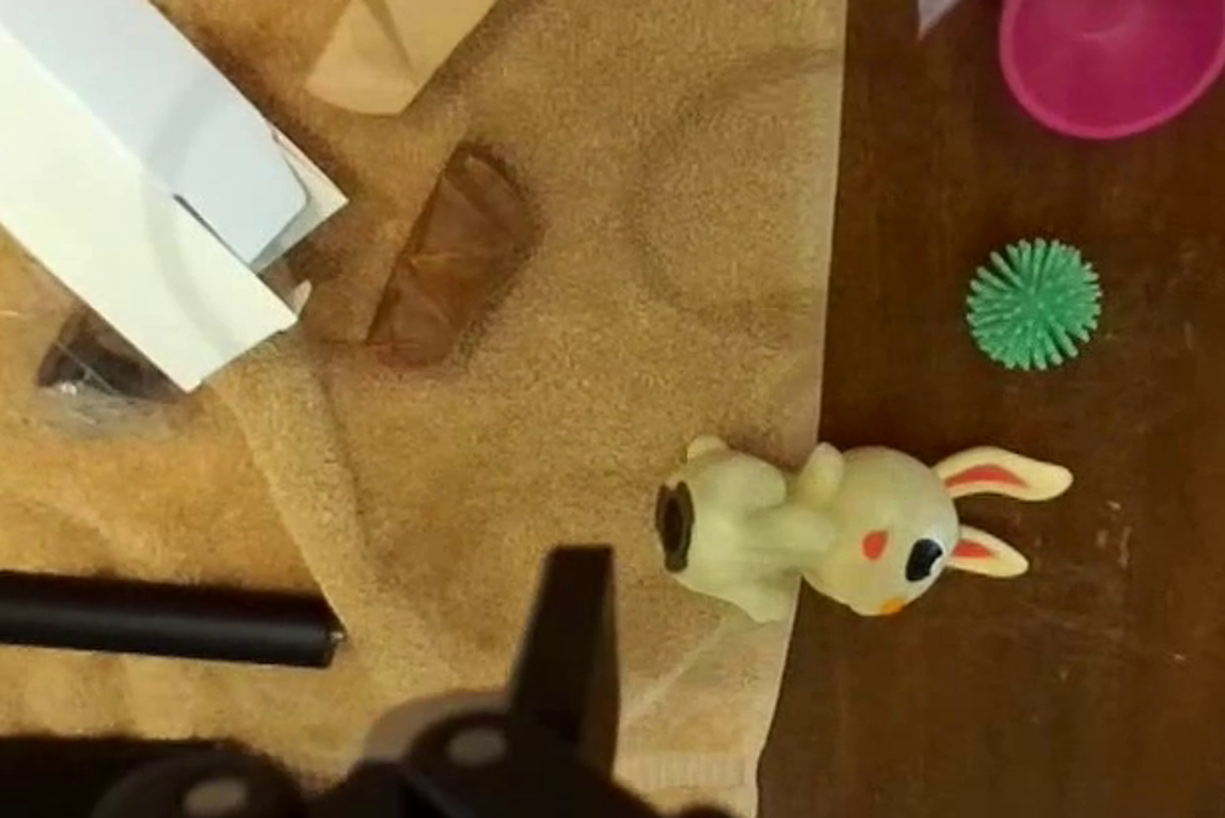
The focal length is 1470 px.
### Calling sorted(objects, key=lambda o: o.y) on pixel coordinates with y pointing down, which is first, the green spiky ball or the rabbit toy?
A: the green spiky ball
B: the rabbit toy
A: the green spiky ball

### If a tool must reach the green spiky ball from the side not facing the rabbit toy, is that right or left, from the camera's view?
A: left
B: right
B: right

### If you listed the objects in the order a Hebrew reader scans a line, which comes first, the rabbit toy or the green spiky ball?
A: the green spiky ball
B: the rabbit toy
A: the green spiky ball

